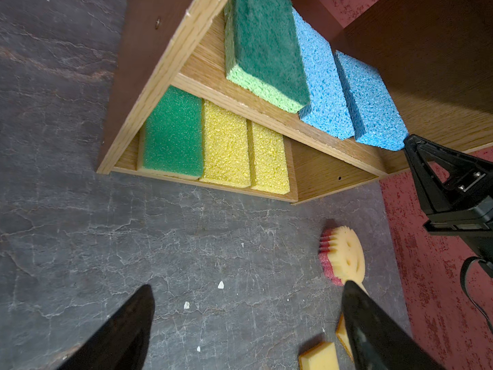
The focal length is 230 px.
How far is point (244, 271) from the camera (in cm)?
32.1
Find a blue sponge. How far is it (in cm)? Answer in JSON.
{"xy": [326, 115], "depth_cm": 21.1}
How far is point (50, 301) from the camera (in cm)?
18.9
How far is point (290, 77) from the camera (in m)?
0.176
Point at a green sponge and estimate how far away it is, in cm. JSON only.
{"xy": [263, 52], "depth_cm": 16.1}
